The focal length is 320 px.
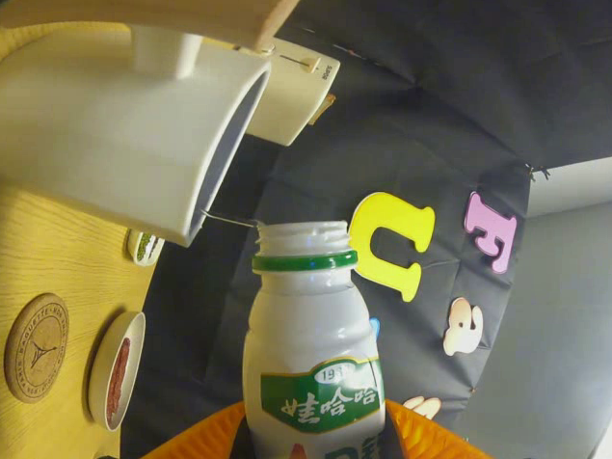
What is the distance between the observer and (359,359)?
0.09 meters

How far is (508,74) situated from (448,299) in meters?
1.15

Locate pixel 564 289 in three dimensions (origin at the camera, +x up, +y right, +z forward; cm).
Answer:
(-49.5, 227.6, 205.6)

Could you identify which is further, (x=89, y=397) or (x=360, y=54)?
(x=360, y=54)

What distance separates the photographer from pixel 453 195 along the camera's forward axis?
122.7 centimetres

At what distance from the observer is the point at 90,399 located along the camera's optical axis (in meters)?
0.26

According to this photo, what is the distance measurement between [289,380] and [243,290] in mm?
765

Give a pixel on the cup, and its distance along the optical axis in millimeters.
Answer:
(113,136), 92 millimeters

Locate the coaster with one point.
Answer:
(37, 348)

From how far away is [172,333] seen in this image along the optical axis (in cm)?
73.1

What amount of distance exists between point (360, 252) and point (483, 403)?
7.216ft

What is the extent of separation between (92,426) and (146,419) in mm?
483

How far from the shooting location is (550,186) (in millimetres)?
2295

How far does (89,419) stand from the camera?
285 mm

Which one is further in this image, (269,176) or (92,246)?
(269,176)

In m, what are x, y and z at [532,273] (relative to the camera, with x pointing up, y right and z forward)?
(-0.387, 2.157, 2.434)

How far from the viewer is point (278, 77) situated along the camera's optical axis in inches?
17.47

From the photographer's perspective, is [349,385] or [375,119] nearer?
[349,385]

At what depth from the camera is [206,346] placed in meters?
0.76

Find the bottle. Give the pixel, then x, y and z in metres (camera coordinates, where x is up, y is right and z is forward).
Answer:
(312, 382), at (-0.054, 0.002, 0.087)
